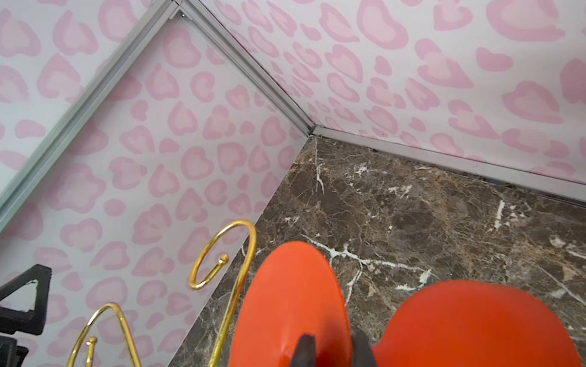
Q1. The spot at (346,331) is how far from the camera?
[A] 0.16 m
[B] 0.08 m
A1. B

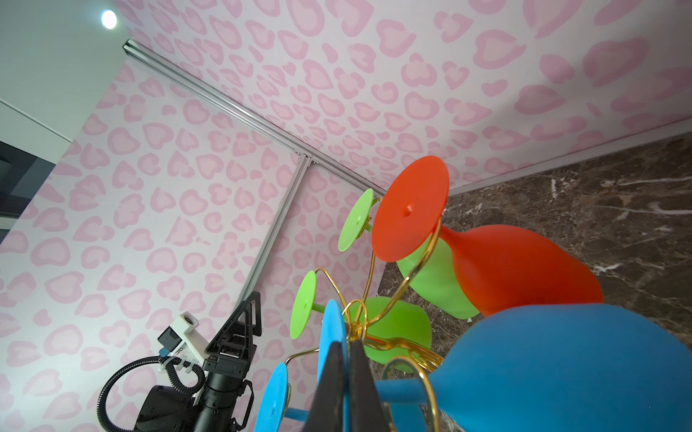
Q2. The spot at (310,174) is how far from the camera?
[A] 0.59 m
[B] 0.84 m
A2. B

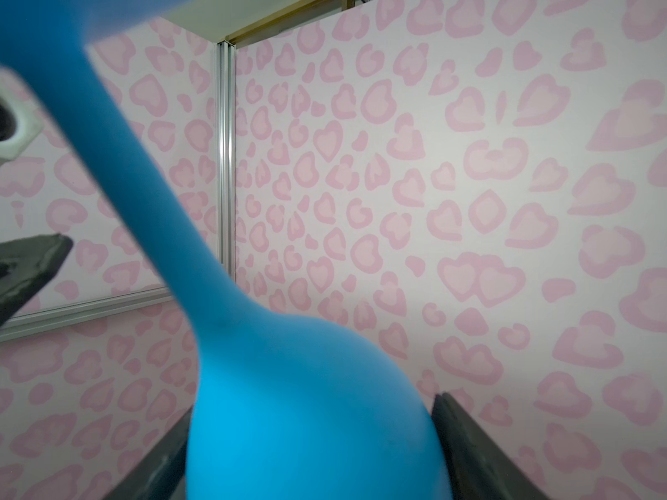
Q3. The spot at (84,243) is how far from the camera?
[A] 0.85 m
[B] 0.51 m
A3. B

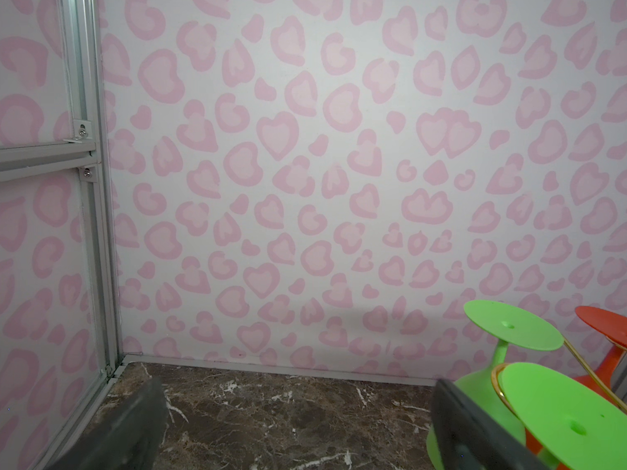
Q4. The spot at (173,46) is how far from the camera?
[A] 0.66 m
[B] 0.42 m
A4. B

